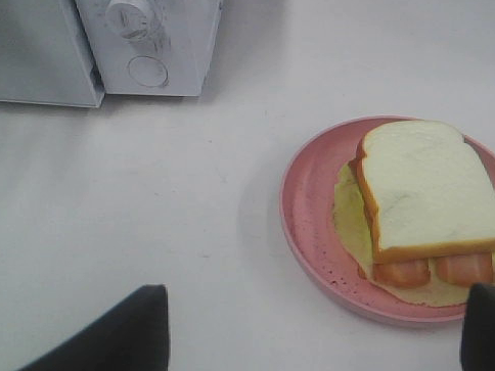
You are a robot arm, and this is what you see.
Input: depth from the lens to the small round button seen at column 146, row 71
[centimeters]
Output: roughly 48.8 centimeters
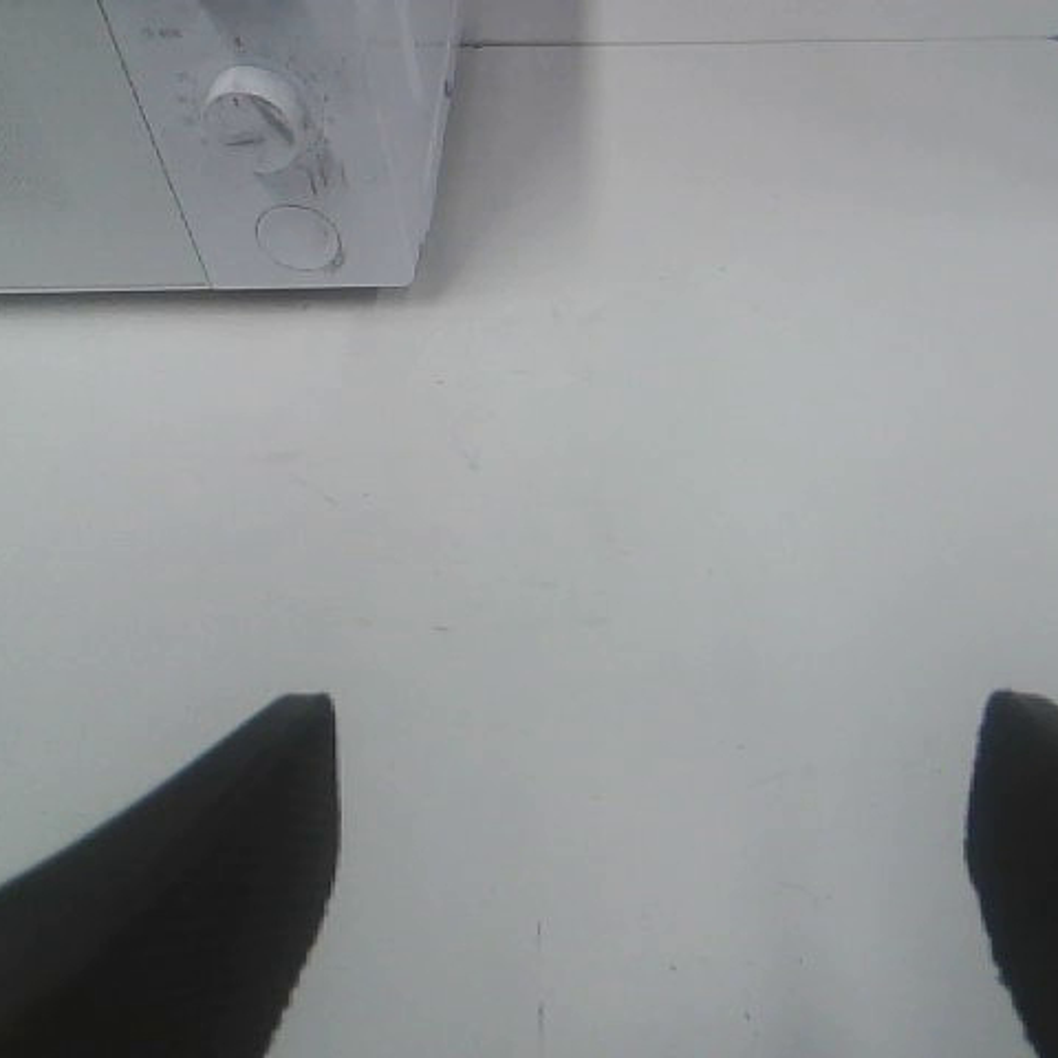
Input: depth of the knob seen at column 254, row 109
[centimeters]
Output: roughly 42.1 centimeters
